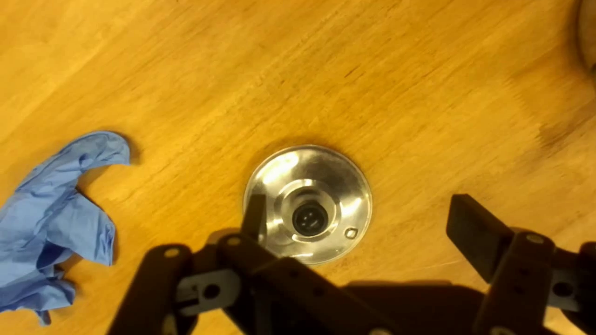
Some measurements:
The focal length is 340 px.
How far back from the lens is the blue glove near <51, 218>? The camera is separated from the blue glove near <51, 218> by 0.243m.
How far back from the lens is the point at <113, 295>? The camera is separated from the point at <113, 295> by 0.281m.
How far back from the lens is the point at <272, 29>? The camera is separated from the point at <272, 29> by 0.229m.
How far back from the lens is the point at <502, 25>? The camera is separated from the point at <502, 25> by 0.229m.
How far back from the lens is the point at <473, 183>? The camera is separated from the point at <473, 183> by 0.259m.
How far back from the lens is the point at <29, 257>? The camera is separated from the point at <29, 257> by 0.229m.
